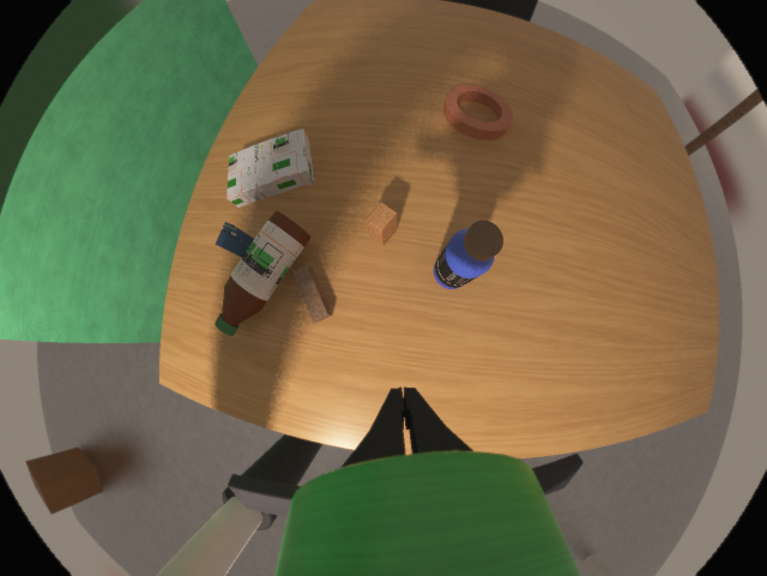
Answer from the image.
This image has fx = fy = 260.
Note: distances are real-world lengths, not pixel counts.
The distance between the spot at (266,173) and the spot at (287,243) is 12.0 centimeters.
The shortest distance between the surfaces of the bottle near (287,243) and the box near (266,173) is 4.8 centimeters.
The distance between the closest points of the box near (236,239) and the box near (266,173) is 6.2 centimeters.
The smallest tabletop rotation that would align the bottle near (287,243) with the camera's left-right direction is 55°.
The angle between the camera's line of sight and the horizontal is 82°.
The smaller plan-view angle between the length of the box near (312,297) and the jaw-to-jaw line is 66°.
